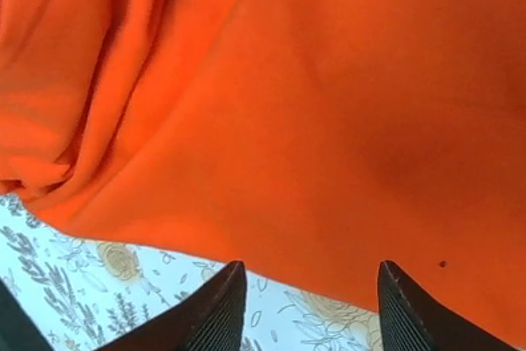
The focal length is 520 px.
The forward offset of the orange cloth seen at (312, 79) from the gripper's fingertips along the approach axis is 0.080 metres.
